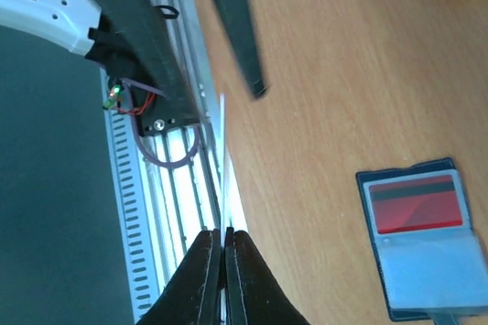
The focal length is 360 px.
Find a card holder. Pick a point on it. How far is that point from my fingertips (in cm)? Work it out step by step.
Where the fingertips would meet: at (223, 248), depth ≈ 9.5 cm
Card holder: at (436, 276), depth ≈ 36.5 cm
Forward = object depth - fingertip depth = 36.5 - 9.5 = 27.0 cm
Right of the fingertips ≈ 22.0 cm
Down from the fingertips ≈ 12.6 cm
Straight-line distance = sqrt(forward^2 + right^2 + down^2) = sqrt(27.0^2 + 22.0^2 + 12.6^2) = 37.0 cm
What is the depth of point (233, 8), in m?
0.114
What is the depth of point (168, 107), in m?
0.502
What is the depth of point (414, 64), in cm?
43.6
